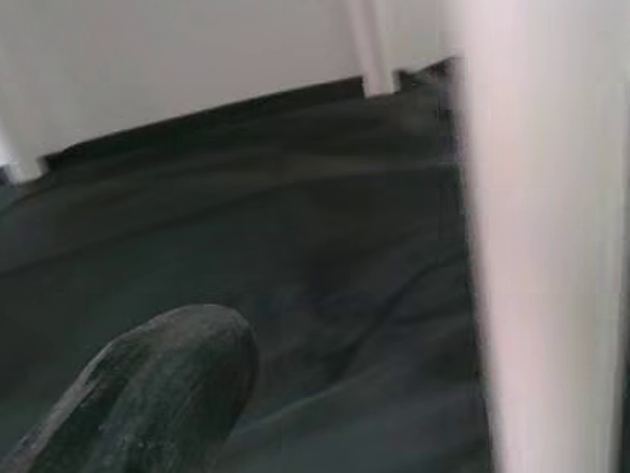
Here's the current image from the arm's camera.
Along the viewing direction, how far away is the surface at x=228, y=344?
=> Approximately 9.0cm.
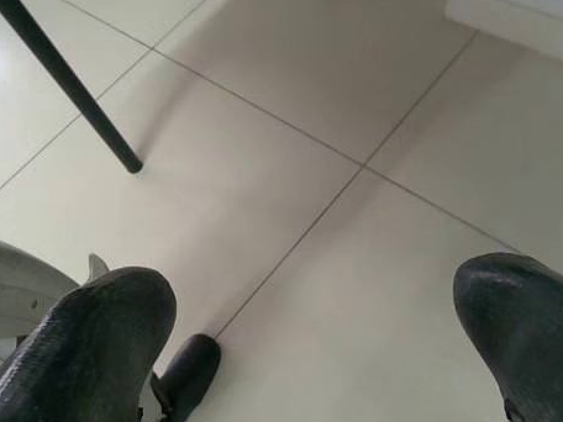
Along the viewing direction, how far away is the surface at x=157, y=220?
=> Approximately 82.5cm.
